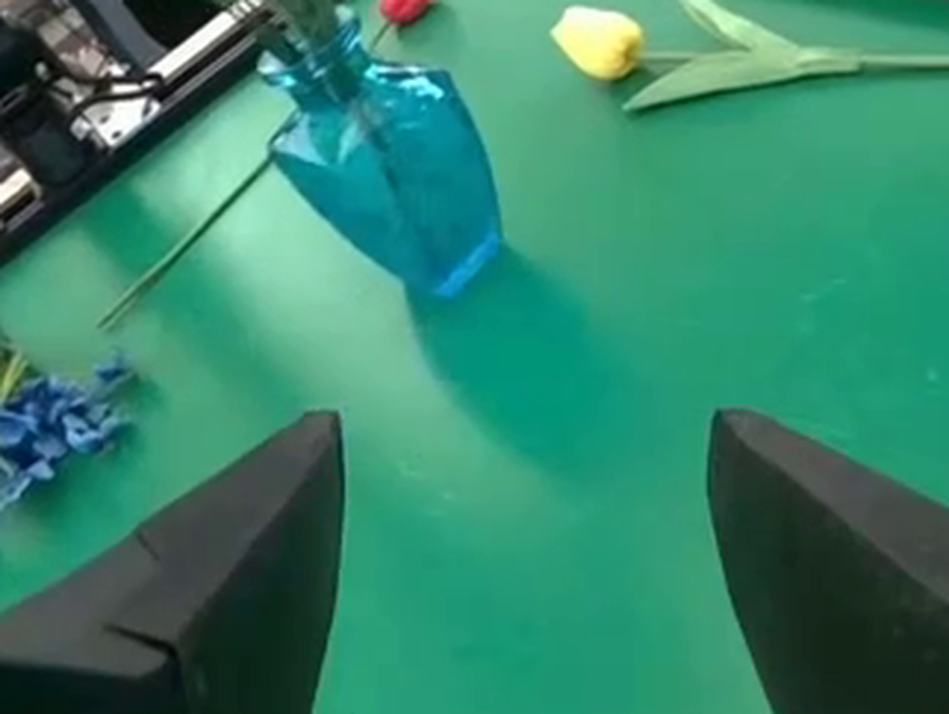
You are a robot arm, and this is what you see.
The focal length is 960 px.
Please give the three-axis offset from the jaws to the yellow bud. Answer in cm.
right 6.7 cm, up 0.7 cm and forward 39.9 cm
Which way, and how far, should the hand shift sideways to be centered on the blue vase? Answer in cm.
left 3.9 cm
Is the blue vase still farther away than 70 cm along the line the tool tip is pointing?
nope
